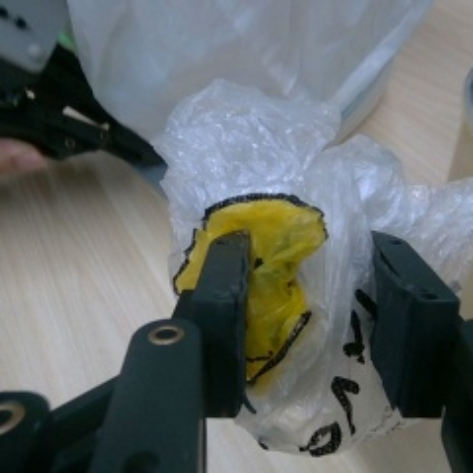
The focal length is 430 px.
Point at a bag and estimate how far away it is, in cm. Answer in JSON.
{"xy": [310, 50], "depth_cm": 19.9}
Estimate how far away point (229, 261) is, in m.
0.087
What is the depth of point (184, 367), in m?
0.063
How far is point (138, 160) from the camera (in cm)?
28.9
